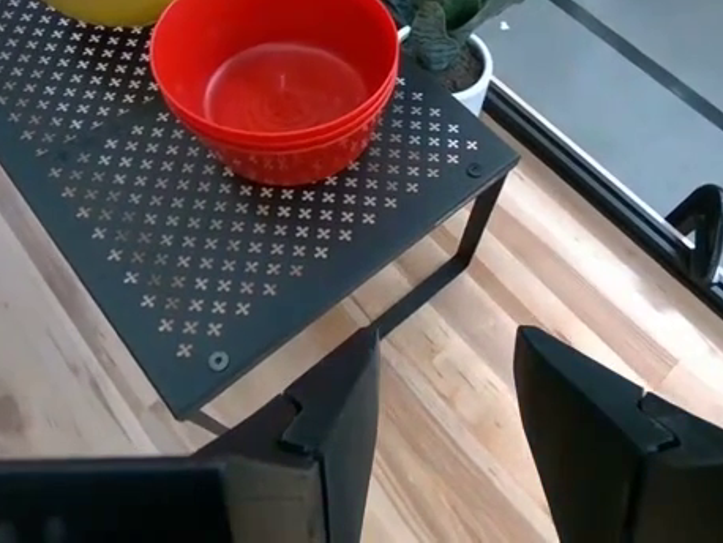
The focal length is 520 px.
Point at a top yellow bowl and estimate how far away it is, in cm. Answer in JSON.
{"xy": [122, 3], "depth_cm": 27.6}
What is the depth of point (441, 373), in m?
0.399
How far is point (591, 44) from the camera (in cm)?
189.6
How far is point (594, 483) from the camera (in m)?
0.071
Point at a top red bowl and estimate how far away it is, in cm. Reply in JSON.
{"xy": [273, 51], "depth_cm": 29.6}
